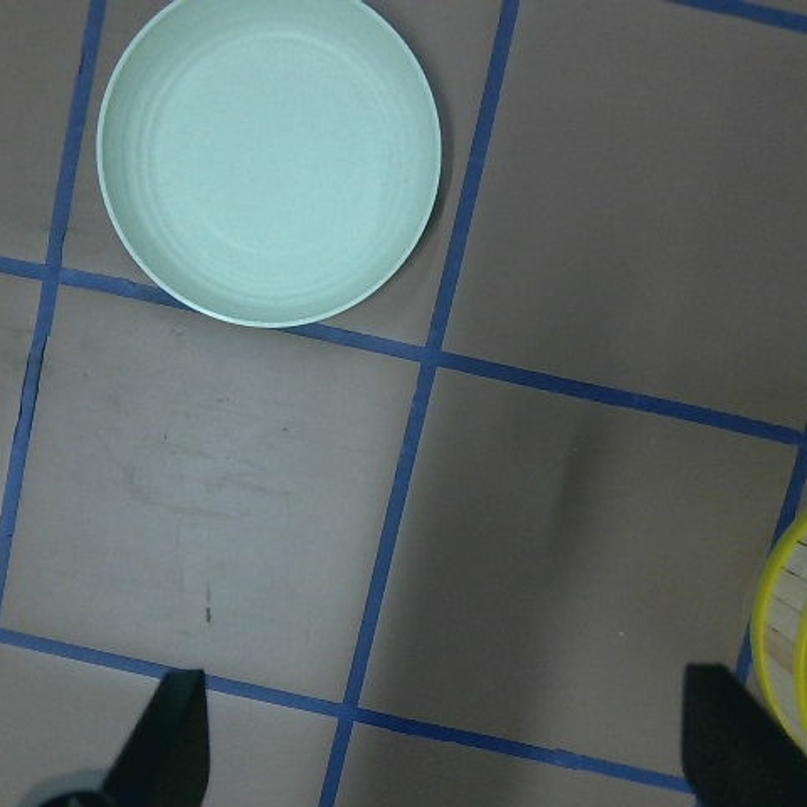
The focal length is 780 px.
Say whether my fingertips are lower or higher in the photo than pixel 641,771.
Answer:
higher
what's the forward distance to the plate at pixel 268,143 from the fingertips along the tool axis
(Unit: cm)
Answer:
approximately 33.2 cm
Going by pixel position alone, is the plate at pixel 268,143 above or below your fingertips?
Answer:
above
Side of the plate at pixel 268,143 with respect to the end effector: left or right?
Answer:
left
